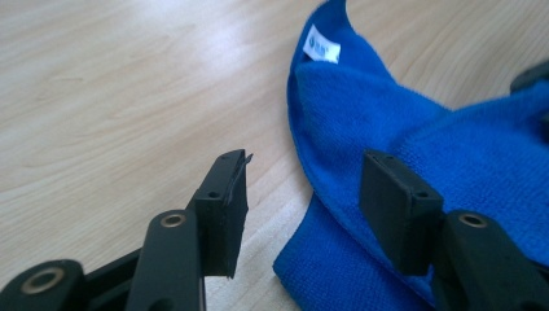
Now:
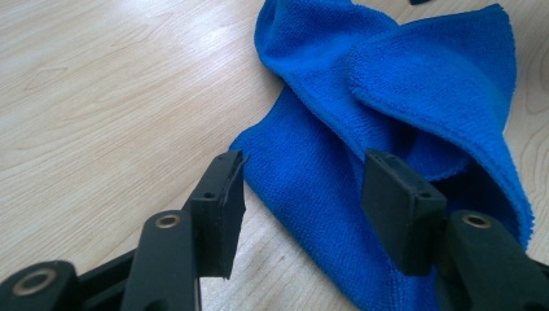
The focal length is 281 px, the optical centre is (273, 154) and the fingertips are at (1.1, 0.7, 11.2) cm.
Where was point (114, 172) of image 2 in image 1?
[129, 200]
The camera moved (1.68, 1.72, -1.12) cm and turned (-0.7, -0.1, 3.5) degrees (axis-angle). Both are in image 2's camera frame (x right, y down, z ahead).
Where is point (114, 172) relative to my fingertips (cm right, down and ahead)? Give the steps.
Match in image 1: (129, 200)
Lens distortion: small
With the camera's turn undone = (129, 200) rotated by (0.7, 0.1, -3.5) degrees = (133, 205)
Parallax in y = 205 - 172 = 33 px
Pixels from centre = 205 - 154 = 51 px
Depth = (focal length * move down - pixels from centre * move ahead) / parallax = (281 * 1.72 - 51 * (-1.12)) / 33 = (483.32 - (-57.12)) / 33 = 540.44 / 33 = 16.4 cm
Right of the camera = (x - centre x) * depth / focal length = (114 - 273) * 16.4 / 281 = -9.3 cm
Down from the camera = (y - centre y) * depth / focal length = (172 - 154) * 16.4 / 281 = 1.1 cm
Offset = (right, down, depth) - fingertips = (-9.3, 1.1, 16.4) - (1.1, 0.7, 11.2) = (-10.4, 0.4, 5.2) cm
If I closed now, would that point be between the fingertips? no
